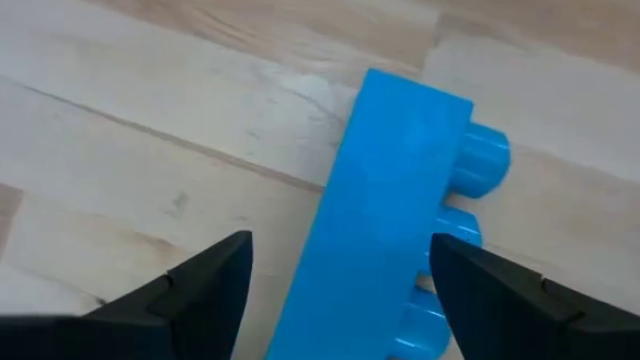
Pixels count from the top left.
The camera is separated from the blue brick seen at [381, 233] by 4.7 in.
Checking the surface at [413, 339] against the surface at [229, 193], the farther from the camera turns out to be the surface at [229, 193].
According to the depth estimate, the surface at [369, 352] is 4.7 in from the camera.
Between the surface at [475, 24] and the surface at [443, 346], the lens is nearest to the surface at [443, 346].
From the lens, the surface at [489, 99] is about 6.1 in away.
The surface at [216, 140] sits 6.0 in from the camera.
